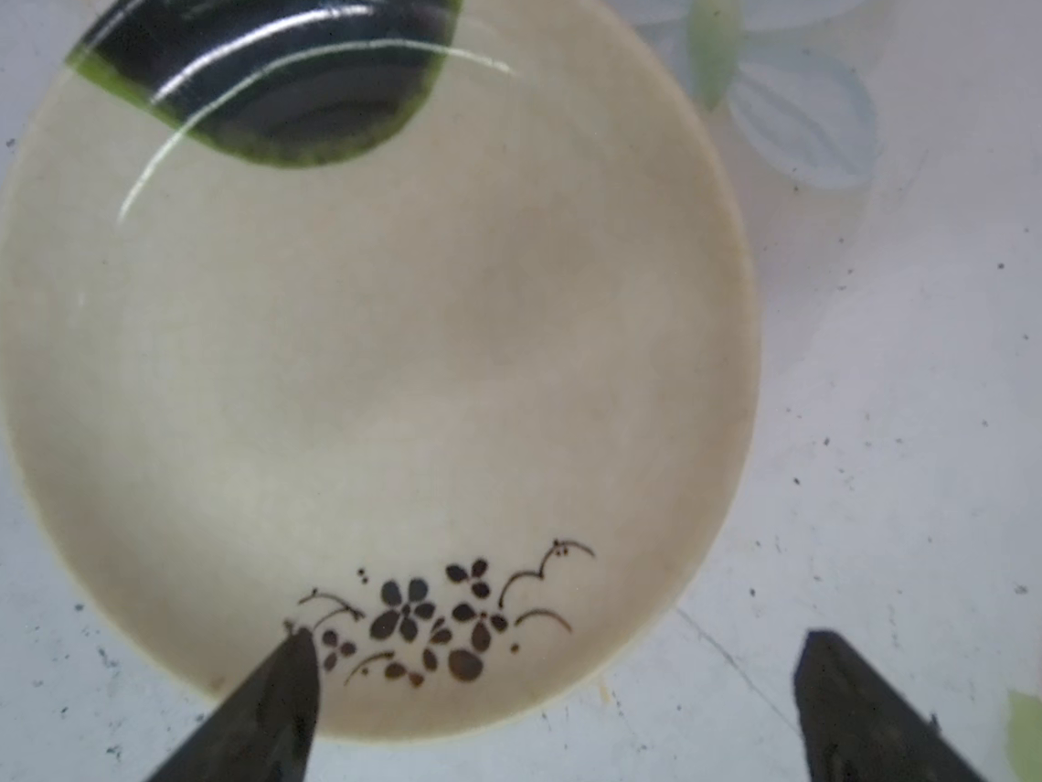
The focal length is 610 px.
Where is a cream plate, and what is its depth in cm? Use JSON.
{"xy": [374, 326], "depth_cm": 14.0}
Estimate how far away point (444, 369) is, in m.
0.139
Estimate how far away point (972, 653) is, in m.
0.166
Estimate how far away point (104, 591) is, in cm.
12.6
